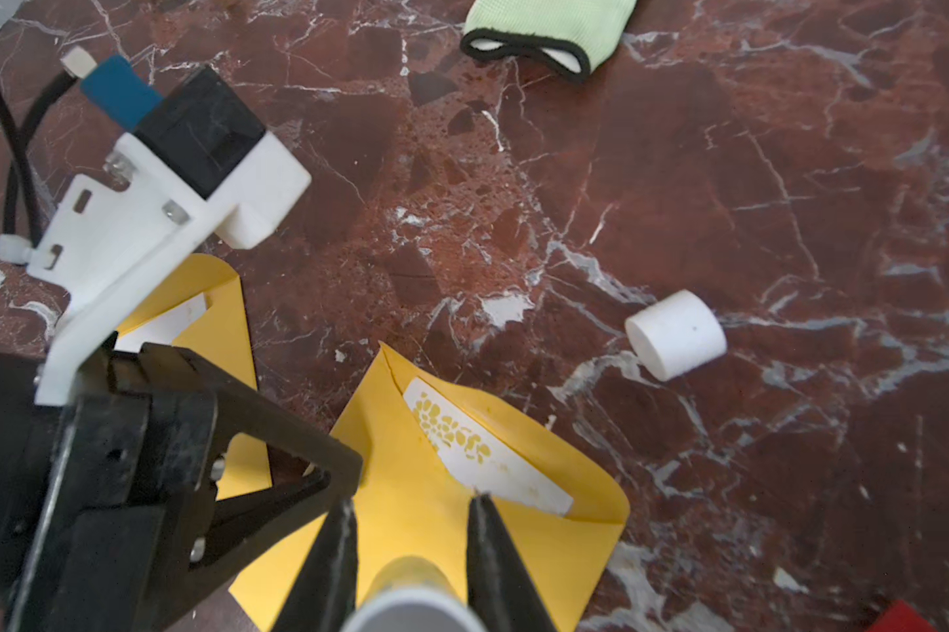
Query: Is the width of the white card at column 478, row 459 greater than 5.1 centimeters?
Result: No
Query: Which 3D move takes the yellow envelope at column 408, row 502 to the white card at column 478, row 459, stated as camera left/right, up/down and forward/back distances? Give it in cm. Use signs: + is left and up and forward.
Result: -2.7, +1.6, -0.2
